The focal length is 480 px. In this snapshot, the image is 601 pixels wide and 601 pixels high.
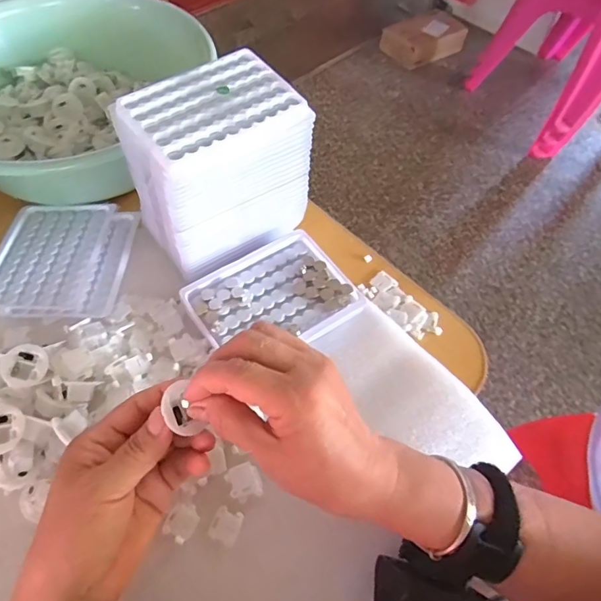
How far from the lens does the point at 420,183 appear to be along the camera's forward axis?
1.57 m

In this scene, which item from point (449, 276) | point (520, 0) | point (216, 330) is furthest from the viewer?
point (520, 0)

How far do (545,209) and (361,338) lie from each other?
4.570ft

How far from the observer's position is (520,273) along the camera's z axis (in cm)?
138.8

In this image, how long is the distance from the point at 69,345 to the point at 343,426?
240mm

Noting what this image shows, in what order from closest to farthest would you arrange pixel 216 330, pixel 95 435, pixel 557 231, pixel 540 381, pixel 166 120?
pixel 95 435
pixel 166 120
pixel 216 330
pixel 540 381
pixel 557 231

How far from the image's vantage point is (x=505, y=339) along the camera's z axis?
1274 mm

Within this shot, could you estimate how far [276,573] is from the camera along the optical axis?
31.8cm

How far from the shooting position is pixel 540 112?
189.9 cm

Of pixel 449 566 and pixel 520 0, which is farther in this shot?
pixel 520 0

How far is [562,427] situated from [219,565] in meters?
0.53

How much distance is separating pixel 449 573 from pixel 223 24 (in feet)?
6.62

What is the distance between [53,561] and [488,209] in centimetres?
155.1

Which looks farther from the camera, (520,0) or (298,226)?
(520,0)

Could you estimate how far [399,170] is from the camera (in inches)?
62.49

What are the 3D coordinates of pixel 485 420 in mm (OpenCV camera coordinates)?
(144, 94, 387)

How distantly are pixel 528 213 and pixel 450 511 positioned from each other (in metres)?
1.44

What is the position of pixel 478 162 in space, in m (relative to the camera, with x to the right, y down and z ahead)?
(0.602, -0.469, 1.662)

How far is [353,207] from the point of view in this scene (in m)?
1.47

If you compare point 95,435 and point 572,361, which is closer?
point 95,435

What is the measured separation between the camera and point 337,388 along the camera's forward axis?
27.1 cm

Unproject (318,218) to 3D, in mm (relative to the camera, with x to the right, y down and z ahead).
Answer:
(17, -82, 480)

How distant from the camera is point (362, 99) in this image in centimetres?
179.8
